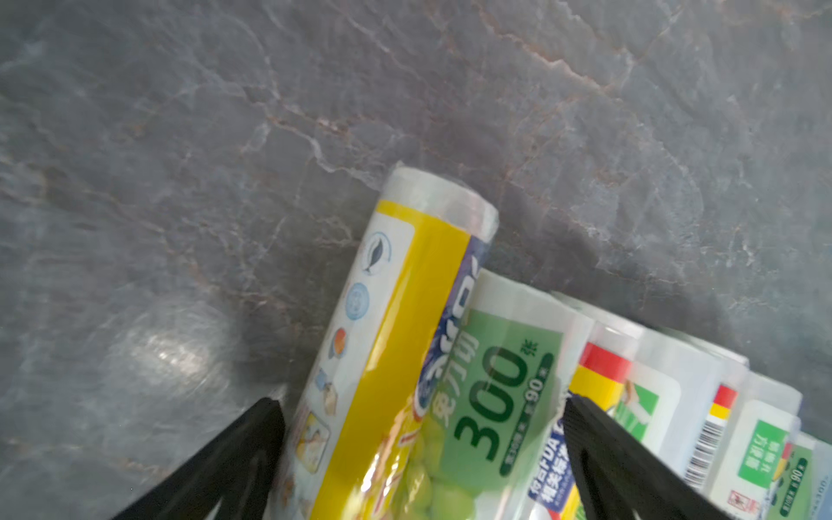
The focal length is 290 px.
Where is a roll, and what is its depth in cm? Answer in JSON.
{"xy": [382, 360], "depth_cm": 7.6}
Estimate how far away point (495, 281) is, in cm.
9.2
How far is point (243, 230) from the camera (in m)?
0.097
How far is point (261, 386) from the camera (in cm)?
10.5
